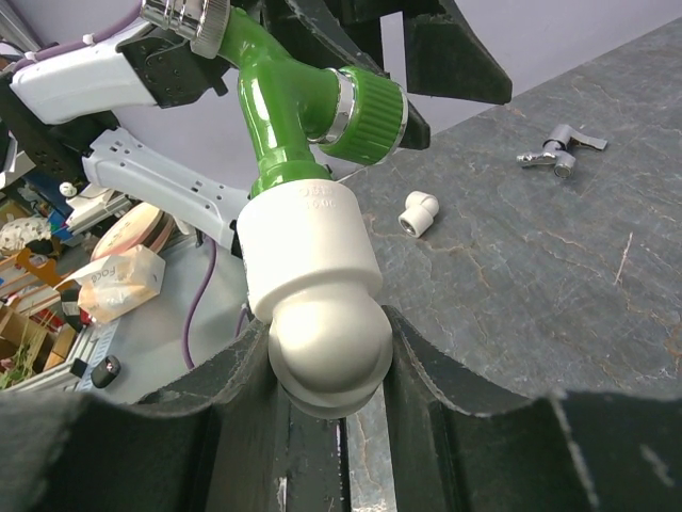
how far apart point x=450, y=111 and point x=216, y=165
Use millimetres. Around 449 millimeters, point to point.
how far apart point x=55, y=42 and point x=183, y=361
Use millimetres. Around 543 millimeters, point to point.
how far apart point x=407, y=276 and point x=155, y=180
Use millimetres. Around 324 millimeters, point to point.
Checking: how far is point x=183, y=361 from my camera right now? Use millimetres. Looks like 628 millimeters.
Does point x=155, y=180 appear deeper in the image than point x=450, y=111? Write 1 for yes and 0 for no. 0
